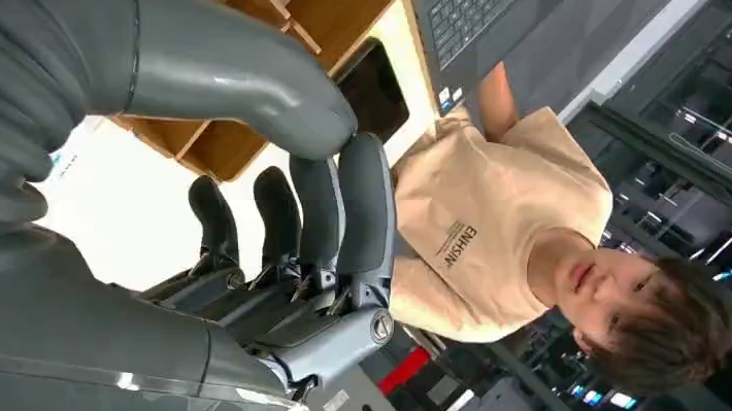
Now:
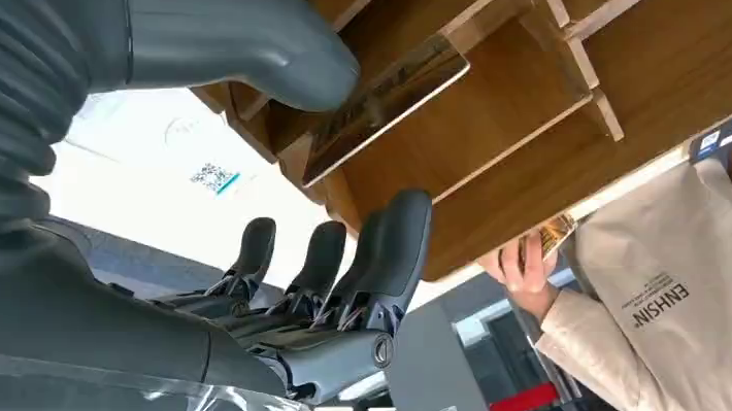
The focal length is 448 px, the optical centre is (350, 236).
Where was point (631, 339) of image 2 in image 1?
[446, 279]
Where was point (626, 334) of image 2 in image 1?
[442, 276]
